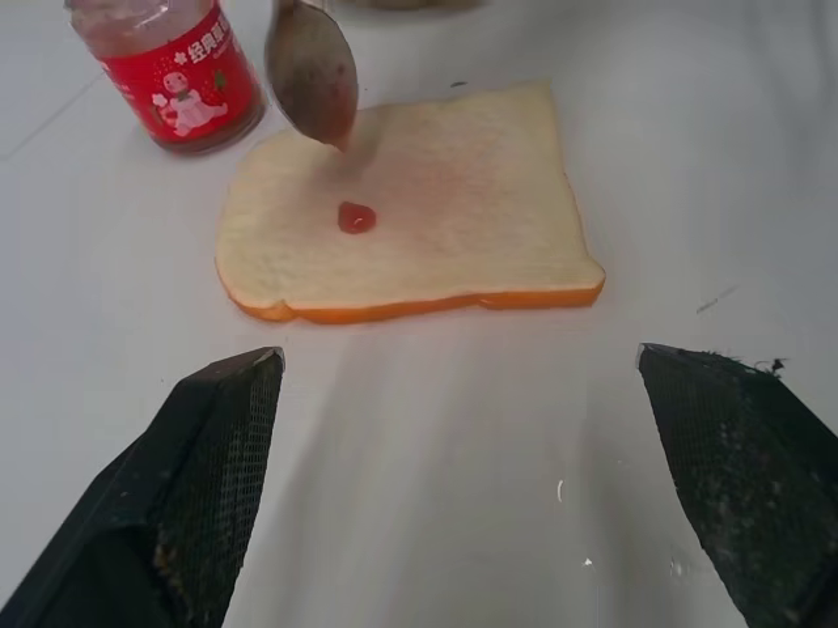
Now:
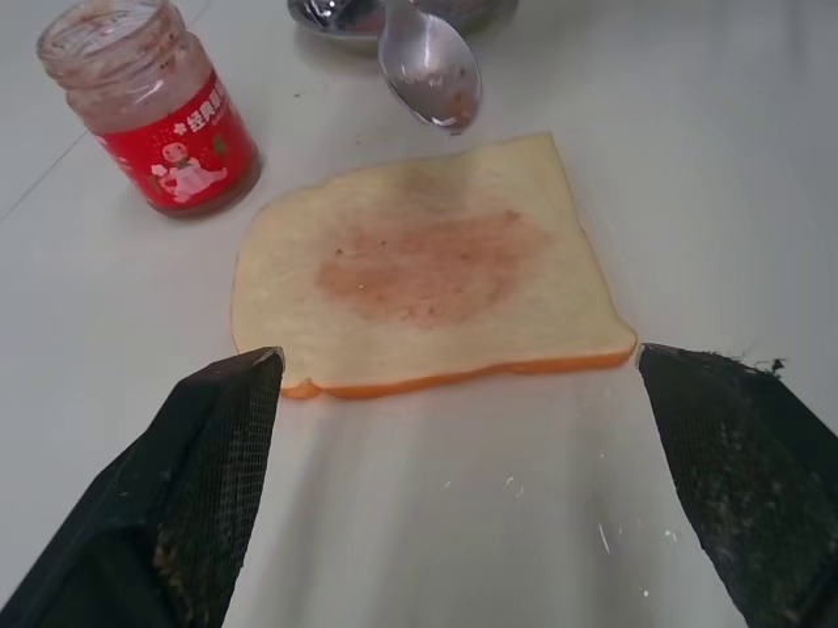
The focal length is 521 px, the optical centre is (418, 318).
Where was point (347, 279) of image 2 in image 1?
[330, 210]
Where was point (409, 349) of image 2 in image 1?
[381, 277]
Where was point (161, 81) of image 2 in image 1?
[164, 7]
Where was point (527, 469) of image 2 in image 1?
[484, 394]
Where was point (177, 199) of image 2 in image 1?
[177, 132]
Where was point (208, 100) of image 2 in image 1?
[210, 32]
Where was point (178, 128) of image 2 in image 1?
[179, 58]
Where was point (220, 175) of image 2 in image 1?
[221, 111]
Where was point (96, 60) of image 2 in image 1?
out of view
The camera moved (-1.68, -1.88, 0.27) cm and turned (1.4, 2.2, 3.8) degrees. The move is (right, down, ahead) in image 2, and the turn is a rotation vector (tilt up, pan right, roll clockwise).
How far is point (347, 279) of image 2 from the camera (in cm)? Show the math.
In image 1: (330, 210)
Lens distortion: small
Corrected for the turn = (330, 210) rotated by (-1.4, -2.2, -3.8) degrees = (303, 229)
Shift in y = 229 - 279 = -50 px
Pixels from centre = 229 - 318 = -89 px
Depth = (focal length * move down - pixels from centre * move ahead) / shift = (521 * (-1.88) - (-89) * 0.27) / (-50) = (-979.48 - (-24.03)) / (-50) = -955.45 / (-50) = 19.1 cm
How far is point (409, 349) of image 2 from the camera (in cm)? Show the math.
In image 1: (381, 277)
Lens distortion: small
Corrected for the turn = (381, 277) rotated by (-1.4, -2.2, -3.8) degrees = (359, 293)
Shift in y = 293 - 349 = -56 px
Pixels from centre = 293 - 318 = -25 px
Depth = (focal length * move down - pixels from centre * move ahead) / shift = (521 * (-1.88) - (-25) * 0.27) / (-56) = (-979.48 - (-6.75)) / (-56) = -972.73 / (-56) = 17.4 cm
